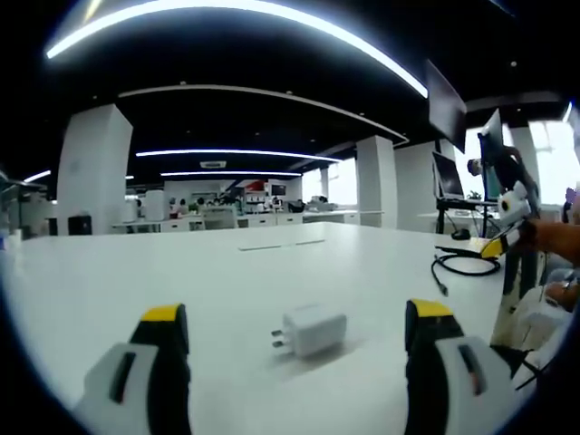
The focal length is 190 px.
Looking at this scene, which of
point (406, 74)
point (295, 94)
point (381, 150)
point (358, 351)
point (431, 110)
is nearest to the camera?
point (358, 351)

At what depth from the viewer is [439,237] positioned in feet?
1.911

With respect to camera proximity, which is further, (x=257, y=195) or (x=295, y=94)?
(x=257, y=195)

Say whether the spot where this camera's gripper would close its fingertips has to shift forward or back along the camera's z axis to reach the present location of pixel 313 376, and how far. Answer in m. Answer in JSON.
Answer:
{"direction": "back", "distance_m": 0.018}

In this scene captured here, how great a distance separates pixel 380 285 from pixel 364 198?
4706 millimetres

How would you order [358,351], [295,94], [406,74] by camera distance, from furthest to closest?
[295,94] → [406,74] → [358,351]

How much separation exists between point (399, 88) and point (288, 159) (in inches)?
160.90

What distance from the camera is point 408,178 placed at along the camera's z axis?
16.047ft

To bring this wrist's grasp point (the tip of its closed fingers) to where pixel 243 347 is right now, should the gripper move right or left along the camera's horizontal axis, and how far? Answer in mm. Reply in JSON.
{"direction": "left", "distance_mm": 44}

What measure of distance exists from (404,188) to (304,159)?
3.284 m

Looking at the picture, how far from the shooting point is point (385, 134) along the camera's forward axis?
4.267 m

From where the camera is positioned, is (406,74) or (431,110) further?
(406,74)

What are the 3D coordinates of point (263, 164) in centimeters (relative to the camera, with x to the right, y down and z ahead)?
(-100.3, -174.4, 612.8)

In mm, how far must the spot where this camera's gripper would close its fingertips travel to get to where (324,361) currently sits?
74

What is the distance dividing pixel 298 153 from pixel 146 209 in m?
4.595

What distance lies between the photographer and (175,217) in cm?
252.5

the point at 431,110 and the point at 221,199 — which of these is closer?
the point at 431,110

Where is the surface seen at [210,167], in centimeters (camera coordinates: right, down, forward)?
(-265.8, -160.0, 558.5)

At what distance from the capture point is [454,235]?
0.515m

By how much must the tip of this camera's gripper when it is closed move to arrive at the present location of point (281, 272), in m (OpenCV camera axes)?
(-0.021, 0.057, 0.237)

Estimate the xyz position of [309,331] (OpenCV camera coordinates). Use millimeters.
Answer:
(12, 87, 126)

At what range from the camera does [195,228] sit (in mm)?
2236

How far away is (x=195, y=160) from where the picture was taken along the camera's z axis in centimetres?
534.1

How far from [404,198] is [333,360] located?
19.528 feet

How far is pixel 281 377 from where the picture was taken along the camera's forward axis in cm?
10.6

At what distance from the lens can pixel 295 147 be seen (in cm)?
529.8

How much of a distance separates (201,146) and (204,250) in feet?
16.163
